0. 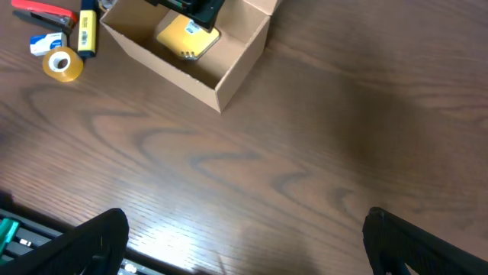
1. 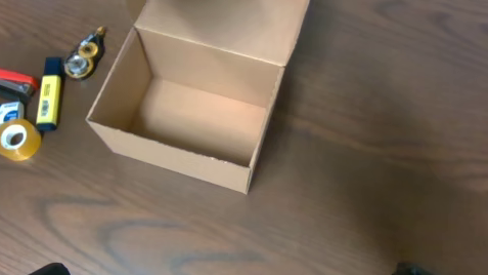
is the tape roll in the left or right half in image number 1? left
